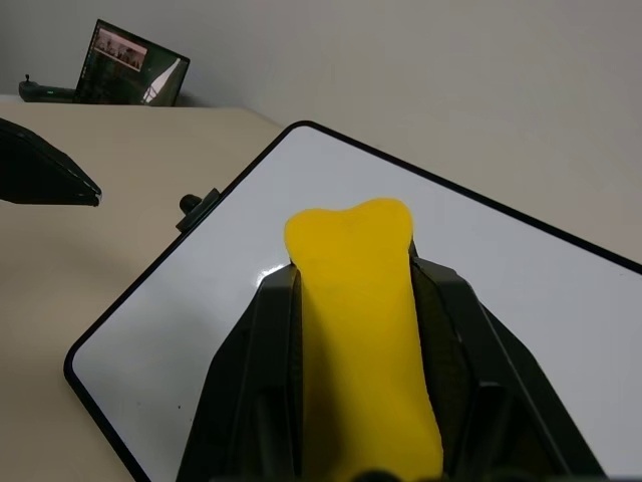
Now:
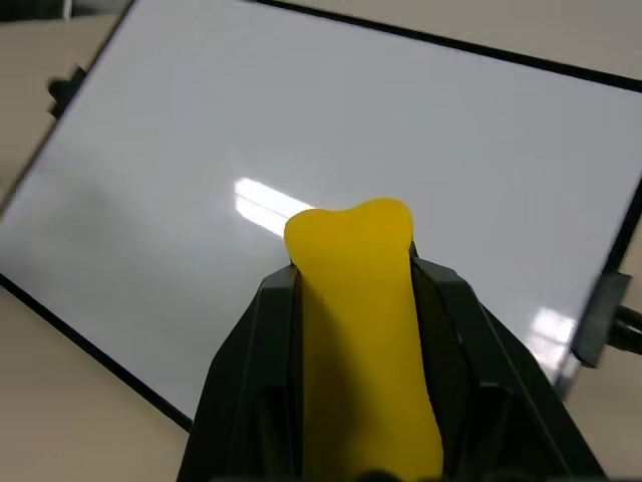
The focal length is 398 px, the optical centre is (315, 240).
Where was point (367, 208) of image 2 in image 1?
moved
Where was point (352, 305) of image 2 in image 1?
moved
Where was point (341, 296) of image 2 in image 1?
moved
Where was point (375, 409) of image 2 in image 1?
moved
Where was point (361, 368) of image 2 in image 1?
moved
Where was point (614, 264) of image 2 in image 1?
out of view
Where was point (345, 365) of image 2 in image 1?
moved
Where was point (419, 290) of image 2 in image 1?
on the gripper
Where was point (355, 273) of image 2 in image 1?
moved
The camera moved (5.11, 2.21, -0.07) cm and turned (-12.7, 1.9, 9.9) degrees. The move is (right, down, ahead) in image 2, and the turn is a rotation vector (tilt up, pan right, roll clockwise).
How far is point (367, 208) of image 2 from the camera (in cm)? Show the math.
In image 1: it moved, so can't triangulate
Depth ≈ 10.3 cm
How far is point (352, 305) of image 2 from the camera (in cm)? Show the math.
In image 1: it moved, so can't triangulate
Depth ≈ 9.1 cm
